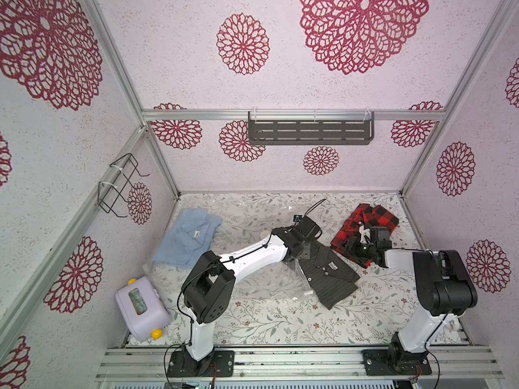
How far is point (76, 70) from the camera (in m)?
0.66
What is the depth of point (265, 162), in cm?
115.2
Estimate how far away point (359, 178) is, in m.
1.23
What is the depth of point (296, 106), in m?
0.94
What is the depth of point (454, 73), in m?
0.85
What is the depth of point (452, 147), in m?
0.95
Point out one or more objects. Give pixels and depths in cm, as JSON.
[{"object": "lilac toy toaster", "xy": [144, 313], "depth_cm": 76.5}, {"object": "aluminium mounting rail", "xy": [271, 365], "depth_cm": 76.6}]
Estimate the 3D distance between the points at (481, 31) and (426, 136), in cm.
37.3
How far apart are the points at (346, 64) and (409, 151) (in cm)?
51.0
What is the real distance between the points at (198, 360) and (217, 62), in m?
0.92
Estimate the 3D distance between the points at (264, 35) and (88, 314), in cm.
100.6
